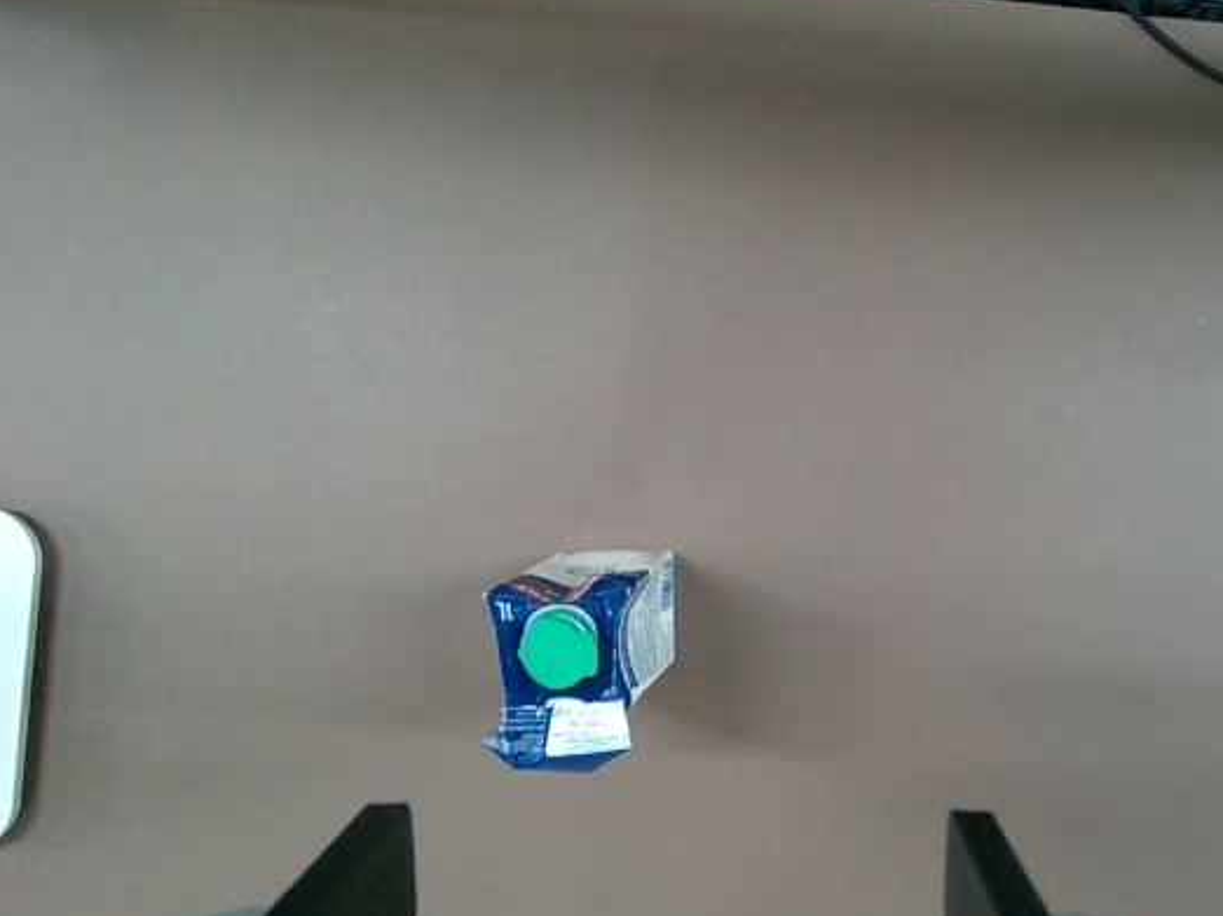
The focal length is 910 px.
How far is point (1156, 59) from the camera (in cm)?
55.5
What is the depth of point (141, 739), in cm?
57.5
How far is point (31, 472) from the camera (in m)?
0.571
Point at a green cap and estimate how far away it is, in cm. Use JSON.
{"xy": [558, 645], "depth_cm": 37.0}
